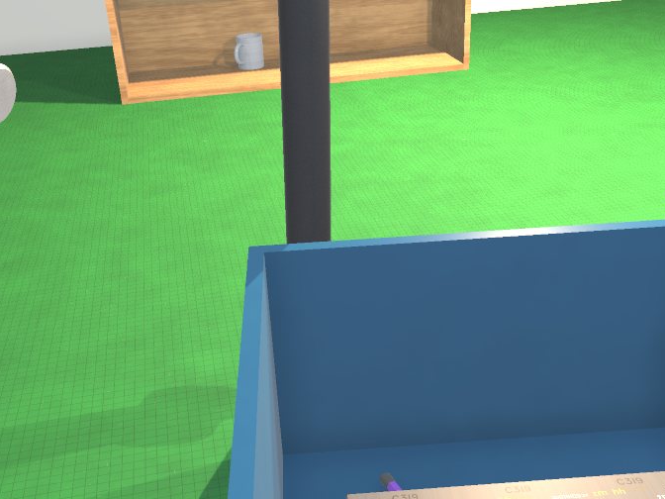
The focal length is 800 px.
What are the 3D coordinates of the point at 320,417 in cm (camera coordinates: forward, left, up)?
(74.8, 1.2, -15.7)

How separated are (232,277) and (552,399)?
0.50m

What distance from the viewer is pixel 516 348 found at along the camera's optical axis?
72.5cm

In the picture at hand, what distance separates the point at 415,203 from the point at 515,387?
589 millimetres

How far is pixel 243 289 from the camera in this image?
1.06 m

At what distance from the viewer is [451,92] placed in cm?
186.5

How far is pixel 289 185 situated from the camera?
0.74 metres

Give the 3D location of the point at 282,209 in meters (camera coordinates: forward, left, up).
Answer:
(1.299, 0.081, 0.065)

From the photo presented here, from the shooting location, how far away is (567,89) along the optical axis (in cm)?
184.4

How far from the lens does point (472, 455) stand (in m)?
0.75

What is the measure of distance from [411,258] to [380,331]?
75 mm

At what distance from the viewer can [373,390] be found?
0.74 meters

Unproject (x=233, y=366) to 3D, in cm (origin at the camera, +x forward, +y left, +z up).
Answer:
(90.5, 11.3, -13.3)

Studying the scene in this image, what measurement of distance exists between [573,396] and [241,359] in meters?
0.37

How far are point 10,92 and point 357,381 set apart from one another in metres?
0.47

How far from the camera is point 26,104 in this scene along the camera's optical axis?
194.1 centimetres

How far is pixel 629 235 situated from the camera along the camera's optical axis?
2.233 feet

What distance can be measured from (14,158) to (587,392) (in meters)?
1.24
